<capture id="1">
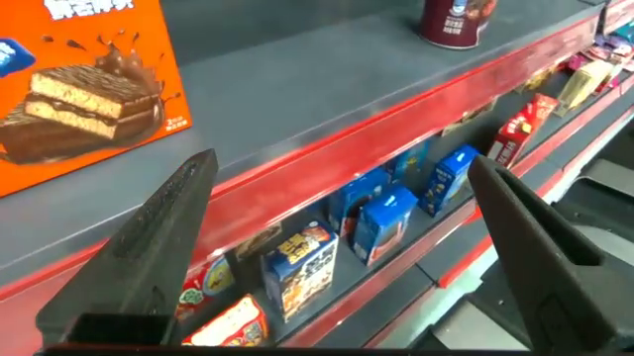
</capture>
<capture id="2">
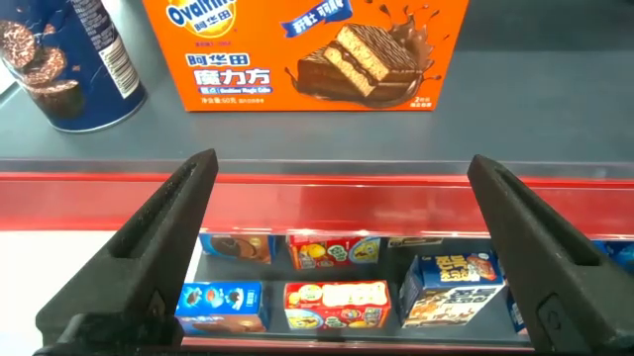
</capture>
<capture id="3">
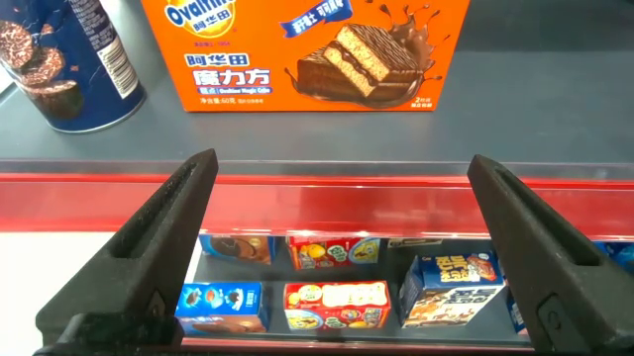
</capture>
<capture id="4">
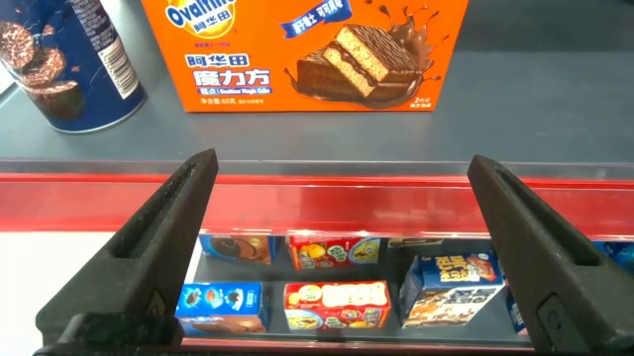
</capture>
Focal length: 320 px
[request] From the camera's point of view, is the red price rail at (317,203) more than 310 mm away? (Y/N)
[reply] N
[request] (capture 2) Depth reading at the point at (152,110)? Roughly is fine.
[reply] It's roughly 232 mm from the lens.
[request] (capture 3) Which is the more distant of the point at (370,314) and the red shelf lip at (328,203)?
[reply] That would be the point at (370,314).
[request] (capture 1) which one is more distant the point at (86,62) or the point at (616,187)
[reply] The point at (616,187) is further away.
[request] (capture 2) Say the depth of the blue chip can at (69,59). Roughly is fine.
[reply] Its depth is about 189 mm.
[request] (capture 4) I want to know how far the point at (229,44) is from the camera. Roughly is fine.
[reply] 201 mm.
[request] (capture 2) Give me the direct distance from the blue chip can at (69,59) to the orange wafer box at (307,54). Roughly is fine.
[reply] Just about 141 mm.
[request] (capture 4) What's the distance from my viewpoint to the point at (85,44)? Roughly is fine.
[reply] Somewhere near 191 mm.
